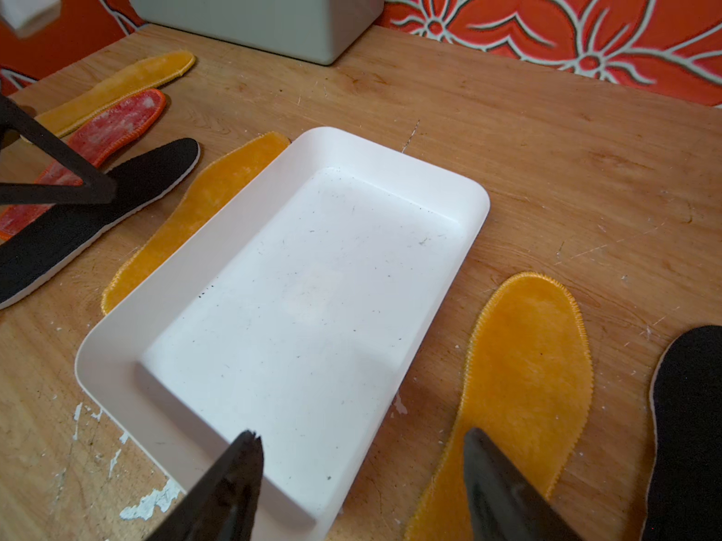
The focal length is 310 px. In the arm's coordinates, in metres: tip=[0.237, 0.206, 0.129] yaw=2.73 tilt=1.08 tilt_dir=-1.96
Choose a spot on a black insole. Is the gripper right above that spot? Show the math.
Black insole: pixel (26, 260)
Going straight down, the gripper lands at: (367, 475)
Gap right in the image ≈ -0.304 m
Gap up in the image ≈ 0.150 m
Image right, in the arm's axes = (cos(yaw), sin(yaw)) = (cos(2.73), sin(2.73)) = (-0.916, 0.400)
Image up, in the arm's axes = (-sin(yaw), cos(yaw)) = (-0.400, -0.916)
Move = gap right × image right + gap up × image up = -0.304 × (-0.916, 0.400) + 0.150 × (-0.400, -0.916) = (0.218, -0.259) m
Target = tip + move = (0.237, 0.206) + (0.218, -0.259) = (0.455, -0.053) m
Length of the move = √(0.218² + (-0.259)²) = 0.339 m
Lined up (within 0.02 m)? 0.339 ≥ 0.02, so no
